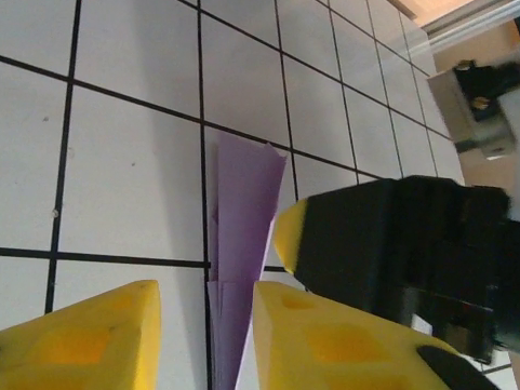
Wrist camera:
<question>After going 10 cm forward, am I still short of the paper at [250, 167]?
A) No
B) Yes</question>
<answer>B)</answer>
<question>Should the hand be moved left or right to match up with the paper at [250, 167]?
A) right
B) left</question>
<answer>A)</answer>
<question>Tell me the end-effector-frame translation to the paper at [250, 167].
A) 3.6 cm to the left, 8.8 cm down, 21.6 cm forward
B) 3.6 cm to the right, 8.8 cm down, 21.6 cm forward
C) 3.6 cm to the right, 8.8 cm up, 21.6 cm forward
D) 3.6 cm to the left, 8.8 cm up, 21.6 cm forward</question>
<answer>B)</answer>
